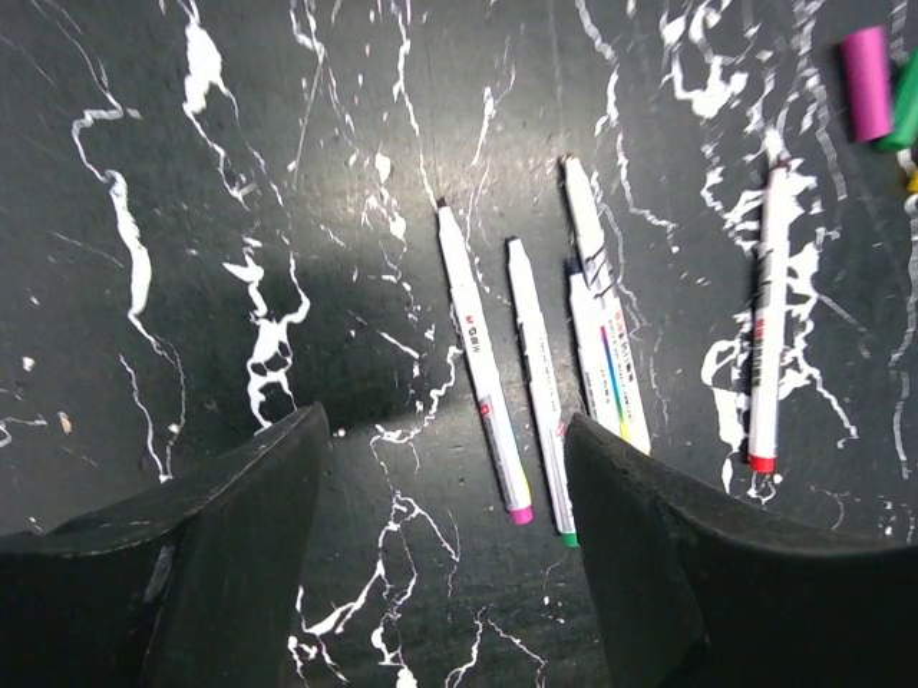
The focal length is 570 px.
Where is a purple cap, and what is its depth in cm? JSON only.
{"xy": [865, 53], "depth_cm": 22.0}
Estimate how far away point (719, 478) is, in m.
0.251
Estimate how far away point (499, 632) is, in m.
0.245
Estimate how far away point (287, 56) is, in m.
0.193
